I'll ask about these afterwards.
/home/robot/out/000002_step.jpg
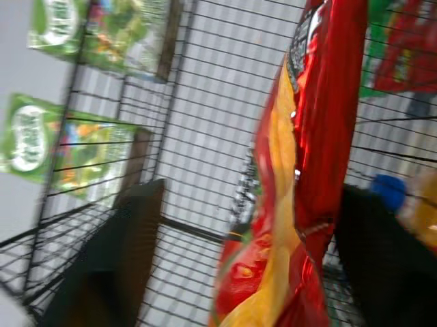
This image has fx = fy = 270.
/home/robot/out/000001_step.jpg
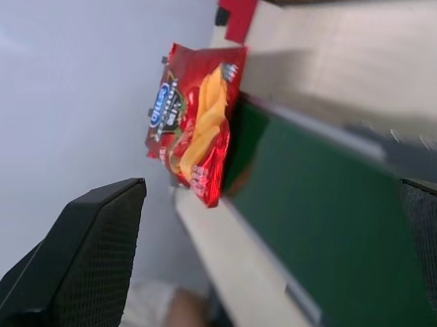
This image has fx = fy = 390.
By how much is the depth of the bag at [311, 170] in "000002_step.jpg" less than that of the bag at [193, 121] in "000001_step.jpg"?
30.9 cm
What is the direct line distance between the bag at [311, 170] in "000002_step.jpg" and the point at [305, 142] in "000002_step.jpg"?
about 0.8 cm
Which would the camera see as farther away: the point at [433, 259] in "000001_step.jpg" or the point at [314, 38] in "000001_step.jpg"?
the point at [314, 38] in "000001_step.jpg"
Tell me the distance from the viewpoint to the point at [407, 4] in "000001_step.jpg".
about 26.8 cm
